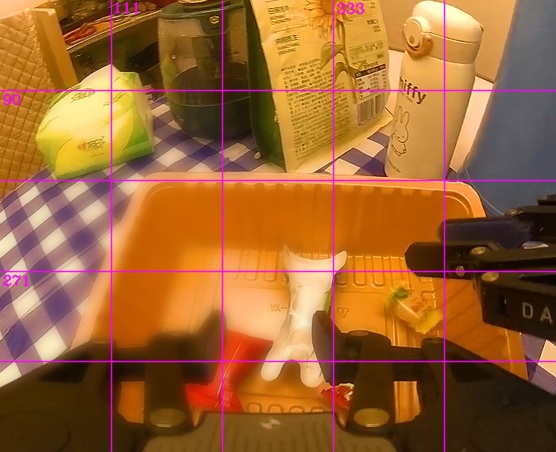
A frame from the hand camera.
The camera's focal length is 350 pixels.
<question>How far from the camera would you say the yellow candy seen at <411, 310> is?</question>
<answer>9.4 inches</answer>
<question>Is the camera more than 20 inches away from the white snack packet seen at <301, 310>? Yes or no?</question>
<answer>no</answer>
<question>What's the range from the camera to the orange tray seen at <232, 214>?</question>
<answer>11.0 inches</answer>
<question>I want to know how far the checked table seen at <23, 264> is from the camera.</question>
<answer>11.5 inches</answer>
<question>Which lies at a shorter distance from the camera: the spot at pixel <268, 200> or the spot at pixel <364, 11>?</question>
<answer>the spot at pixel <268, 200></answer>
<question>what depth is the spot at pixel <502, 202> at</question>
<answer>11.1 inches</answer>
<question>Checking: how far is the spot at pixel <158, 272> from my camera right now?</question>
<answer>10.3 inches</answer>
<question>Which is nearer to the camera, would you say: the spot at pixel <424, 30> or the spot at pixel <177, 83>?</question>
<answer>the spot at pixel <424, 30></answer>
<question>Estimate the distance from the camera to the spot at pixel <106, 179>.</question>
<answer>14.5 inches</answer>
